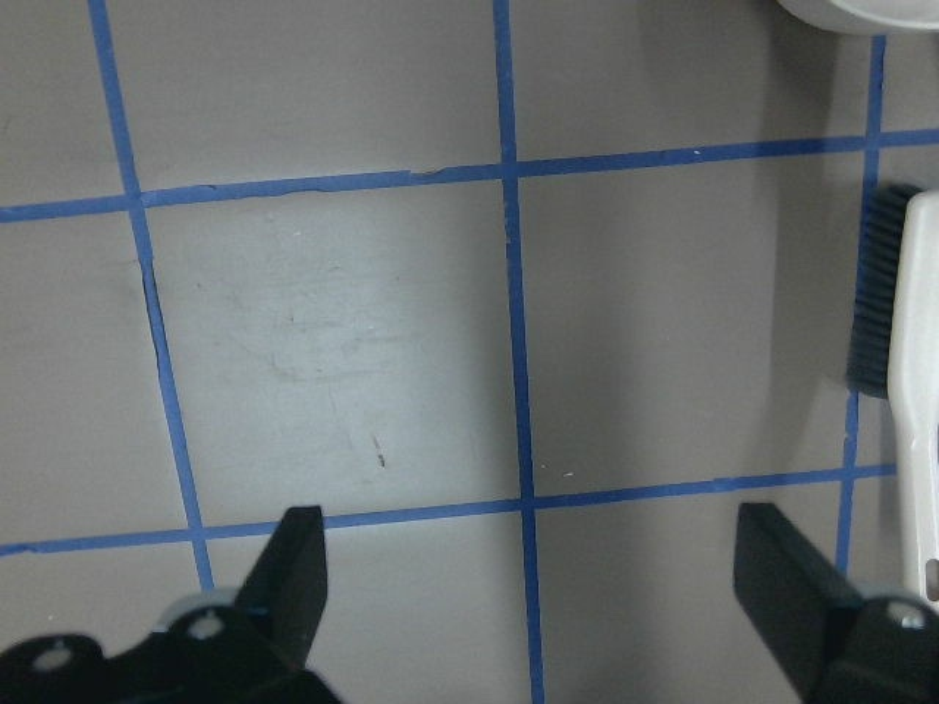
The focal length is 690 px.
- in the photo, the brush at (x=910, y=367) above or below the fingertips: Above.
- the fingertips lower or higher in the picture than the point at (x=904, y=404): Lower.
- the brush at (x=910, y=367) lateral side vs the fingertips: Right.
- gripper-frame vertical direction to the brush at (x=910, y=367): Down.
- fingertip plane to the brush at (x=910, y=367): 27.6cm.
